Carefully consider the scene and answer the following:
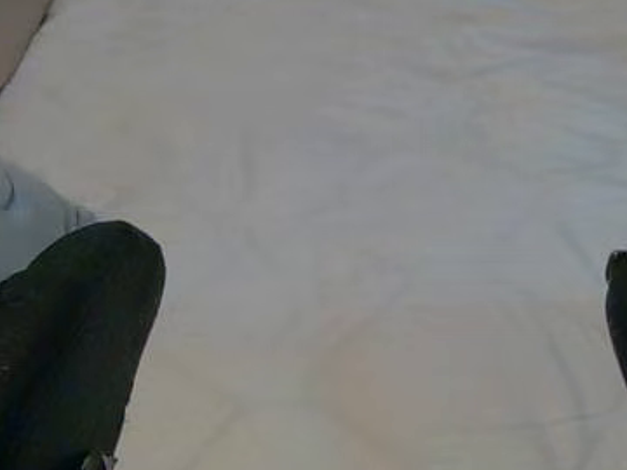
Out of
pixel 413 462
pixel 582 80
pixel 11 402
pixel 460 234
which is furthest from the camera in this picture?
pixel 582 80

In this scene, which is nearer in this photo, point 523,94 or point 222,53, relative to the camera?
point 523,94

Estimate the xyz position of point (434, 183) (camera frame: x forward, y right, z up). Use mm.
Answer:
(457, 77, 33)

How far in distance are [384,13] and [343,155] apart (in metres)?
0.233

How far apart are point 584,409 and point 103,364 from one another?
0.915 feet

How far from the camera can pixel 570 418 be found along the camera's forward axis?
312 mm

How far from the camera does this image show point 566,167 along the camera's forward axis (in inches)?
17.34

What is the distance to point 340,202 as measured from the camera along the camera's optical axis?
18.12 inches

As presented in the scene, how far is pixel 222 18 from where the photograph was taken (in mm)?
741

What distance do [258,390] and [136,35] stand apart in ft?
1.695

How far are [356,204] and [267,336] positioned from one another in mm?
115

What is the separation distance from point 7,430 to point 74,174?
1.723 ft

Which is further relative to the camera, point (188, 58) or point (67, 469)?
point (188, 58)

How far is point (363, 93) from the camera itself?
56.2 cm

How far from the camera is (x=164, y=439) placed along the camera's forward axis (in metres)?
0.346

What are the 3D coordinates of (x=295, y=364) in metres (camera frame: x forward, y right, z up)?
(0.365, -0.009, -0.066)

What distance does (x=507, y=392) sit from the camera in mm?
328

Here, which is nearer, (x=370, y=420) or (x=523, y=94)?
(x=370, y=420)

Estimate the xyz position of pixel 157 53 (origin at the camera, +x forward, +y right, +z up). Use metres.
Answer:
(0.706, -0.154, 0.180)

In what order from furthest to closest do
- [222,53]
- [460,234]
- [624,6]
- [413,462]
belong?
[222,53] > [624,6] > [460,234] > [413,462]

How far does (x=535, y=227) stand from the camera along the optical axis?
1.335 ft

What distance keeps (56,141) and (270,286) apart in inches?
11.56

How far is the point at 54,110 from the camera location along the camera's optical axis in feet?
2.150
